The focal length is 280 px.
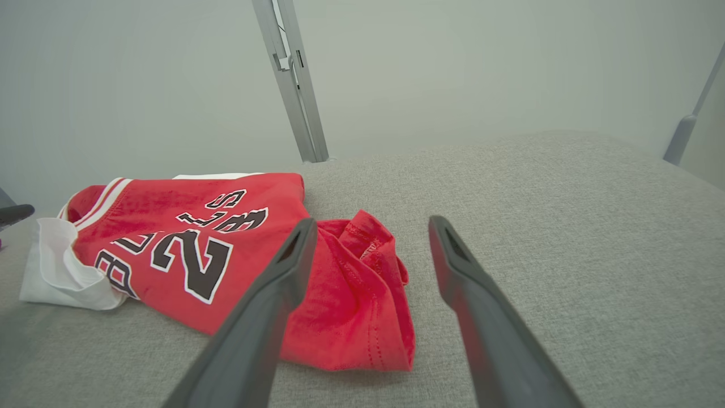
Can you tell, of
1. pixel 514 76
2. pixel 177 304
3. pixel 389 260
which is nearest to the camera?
pixel 389 260

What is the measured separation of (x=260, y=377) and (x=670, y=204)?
0.37 m

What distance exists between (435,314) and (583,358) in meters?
0.09

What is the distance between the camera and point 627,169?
0.31 m

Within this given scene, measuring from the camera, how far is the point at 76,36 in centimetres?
58.4

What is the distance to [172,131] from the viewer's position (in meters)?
0.71

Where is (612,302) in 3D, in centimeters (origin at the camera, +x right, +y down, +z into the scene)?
(16.9, 6.7, 18.4)

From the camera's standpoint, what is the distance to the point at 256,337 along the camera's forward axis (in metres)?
0.06

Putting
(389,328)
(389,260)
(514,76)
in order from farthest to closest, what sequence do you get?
(514,76)
(389,260)
(389,328)

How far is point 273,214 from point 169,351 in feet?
0.41

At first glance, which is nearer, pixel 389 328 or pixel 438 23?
pixel 389 328

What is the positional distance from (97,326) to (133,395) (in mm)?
88

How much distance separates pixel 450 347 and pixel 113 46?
867 millimetres

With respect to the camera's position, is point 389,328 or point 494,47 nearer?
point 389,328

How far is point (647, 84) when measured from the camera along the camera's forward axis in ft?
2.07

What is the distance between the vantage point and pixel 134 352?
7.98 inches

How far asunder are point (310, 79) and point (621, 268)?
2.084 feet

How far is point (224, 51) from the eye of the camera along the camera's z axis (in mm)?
607

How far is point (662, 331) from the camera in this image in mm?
164

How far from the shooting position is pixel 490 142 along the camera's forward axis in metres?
0.42

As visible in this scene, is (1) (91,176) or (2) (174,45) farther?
(1) (91,176)

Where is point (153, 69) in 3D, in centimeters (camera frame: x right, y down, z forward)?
(-48.2, -30.9, 62.6)

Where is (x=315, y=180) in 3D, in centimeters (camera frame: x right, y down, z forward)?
(-6.3, -3.1, 38.0)
